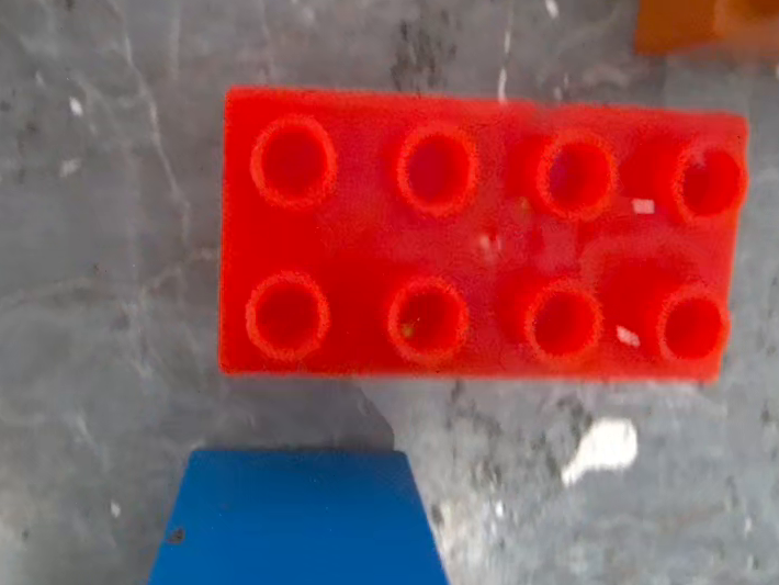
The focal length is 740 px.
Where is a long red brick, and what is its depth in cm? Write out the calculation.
Location: (474, 244)
Opposite edges: (221, 230), (737, 243)
Size in pixels = sqrt((737 - 221)^2 + (243 - 230)^2) = 516 px
Physical size ≈ 6.3 cm
Depth = focal length * physical size / size in pixels = 740 * 6.3 / 516 = 9.0 cm
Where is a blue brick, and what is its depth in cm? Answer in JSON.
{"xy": [294, 571], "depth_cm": 7.9}
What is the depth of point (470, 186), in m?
0.084
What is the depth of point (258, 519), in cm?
8.8
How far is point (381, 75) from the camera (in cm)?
10.3
